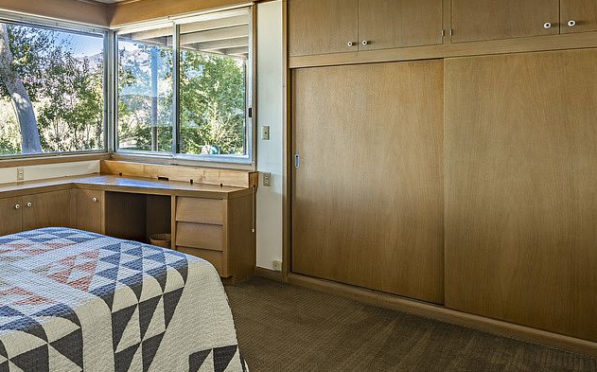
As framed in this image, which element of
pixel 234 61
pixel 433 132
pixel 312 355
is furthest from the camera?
pixel 234 61

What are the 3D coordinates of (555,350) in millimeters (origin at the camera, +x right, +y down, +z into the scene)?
(1431, 920, 3520)

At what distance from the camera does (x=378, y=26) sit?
12.8ft

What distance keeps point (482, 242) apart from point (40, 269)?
2.66m

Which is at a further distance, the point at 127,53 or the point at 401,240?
the point at 127,53

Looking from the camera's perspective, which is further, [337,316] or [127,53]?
[127,53]

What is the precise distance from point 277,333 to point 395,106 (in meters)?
1.73

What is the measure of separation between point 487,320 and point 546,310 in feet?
1.10

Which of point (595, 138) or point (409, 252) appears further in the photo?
point (409, 252)

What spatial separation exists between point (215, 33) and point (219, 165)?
1.18 meters

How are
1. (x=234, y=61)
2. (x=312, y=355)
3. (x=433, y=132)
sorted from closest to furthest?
1. (x=312, y=355)
2. (x=433, y=132)
3. (x=234, y=61)

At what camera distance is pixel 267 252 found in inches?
180

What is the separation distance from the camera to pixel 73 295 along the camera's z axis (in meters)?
2.14

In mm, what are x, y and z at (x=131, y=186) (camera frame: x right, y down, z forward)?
(-1437, 10, 4505)

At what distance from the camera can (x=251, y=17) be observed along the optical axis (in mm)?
4430

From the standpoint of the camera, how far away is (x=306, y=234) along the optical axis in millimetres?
4421

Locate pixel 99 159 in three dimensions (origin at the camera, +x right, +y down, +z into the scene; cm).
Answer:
(-205, -27, 534)

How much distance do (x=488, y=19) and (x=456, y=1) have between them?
0.24m

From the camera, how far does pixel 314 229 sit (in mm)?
4373

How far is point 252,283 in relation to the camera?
14.6 feet

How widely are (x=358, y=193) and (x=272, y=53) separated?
1.31m

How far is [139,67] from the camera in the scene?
5.21 m

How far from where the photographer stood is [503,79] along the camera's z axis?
3536 mm
